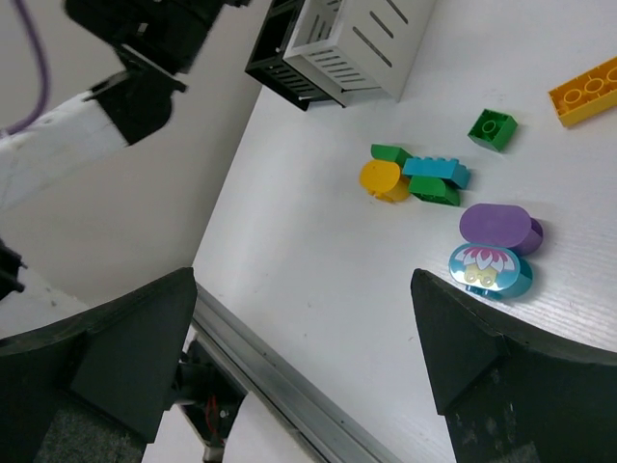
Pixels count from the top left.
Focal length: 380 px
[request] Does the yellow lego @ (590,94) sit sideways between the green lego @ (494,129) and the image's left edge?
[A] no
[B] yes
[reply] A
[request] Coming at the green lego @ (494,129) from the side opposite the yellow lego @ (590,94): is that the right or left in the camera image?
[A] right
[B] left
[reply] B
